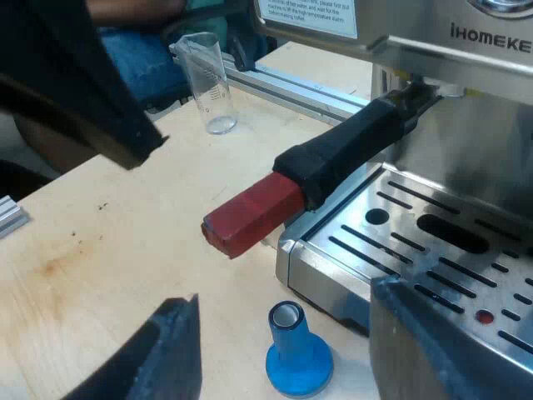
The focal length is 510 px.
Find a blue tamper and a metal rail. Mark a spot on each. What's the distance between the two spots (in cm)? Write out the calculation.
Blue tamper: pixel (298, 355), depth ≈ 35.6 cm
Metal rail: pixel (291, 88), depth ≈ 64.8 cm
Difference in the image plane ≈ 25.6 cm
Depth difference = 64.8 - 35.6 = 29.2 cm
Straight-line distance = √(difference in the image plane² + depth difference²) = √(25.6² + 29.2²) = 38.8 cm
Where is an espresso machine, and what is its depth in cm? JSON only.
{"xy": [467, 50], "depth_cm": 21.3}
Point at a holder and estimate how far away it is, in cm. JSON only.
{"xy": [349, 146], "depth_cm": 26.1}
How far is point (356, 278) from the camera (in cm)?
37.2
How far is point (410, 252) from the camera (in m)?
0.379
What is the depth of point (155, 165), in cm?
62.5
